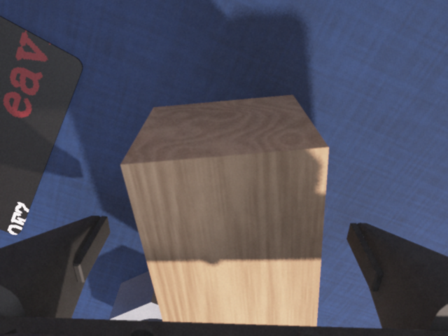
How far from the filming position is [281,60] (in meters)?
0.110

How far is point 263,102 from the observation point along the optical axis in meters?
0.112

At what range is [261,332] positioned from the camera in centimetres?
7.1

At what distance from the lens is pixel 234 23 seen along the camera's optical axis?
105 mm

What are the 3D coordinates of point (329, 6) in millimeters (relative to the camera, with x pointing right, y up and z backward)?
(33, 50, -103)

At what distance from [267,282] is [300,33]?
7.9 centimetres

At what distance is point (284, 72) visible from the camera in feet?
0.368

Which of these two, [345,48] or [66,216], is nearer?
[345,48]

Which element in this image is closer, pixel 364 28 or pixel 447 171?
pixel 364 28

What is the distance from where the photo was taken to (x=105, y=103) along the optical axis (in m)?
0.117

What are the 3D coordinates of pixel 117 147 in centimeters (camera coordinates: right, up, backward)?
(-4.0, 0.8, -12.5)

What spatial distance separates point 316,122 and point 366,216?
5.1cm

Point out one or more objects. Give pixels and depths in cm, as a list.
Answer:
- block [231, 210]: 8.5 cm

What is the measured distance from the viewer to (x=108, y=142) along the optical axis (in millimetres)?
124

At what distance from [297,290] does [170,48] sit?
0.087 m

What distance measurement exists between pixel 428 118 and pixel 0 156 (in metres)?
0.161

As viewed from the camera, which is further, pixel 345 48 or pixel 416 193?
pixel 416 193

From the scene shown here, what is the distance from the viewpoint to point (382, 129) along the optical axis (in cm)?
12.2
